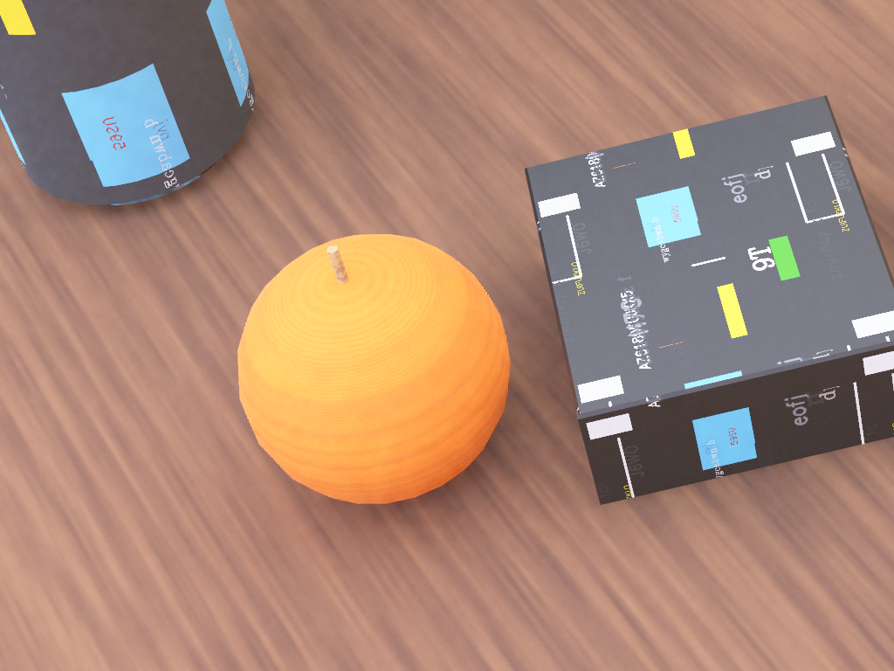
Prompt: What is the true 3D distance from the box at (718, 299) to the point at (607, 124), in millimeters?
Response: I'd say 111 millimeters.

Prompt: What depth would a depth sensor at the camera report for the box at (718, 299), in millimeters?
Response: The depth is 553 millimeters.

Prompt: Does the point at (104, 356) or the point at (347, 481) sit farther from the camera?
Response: the point at (104, 356)

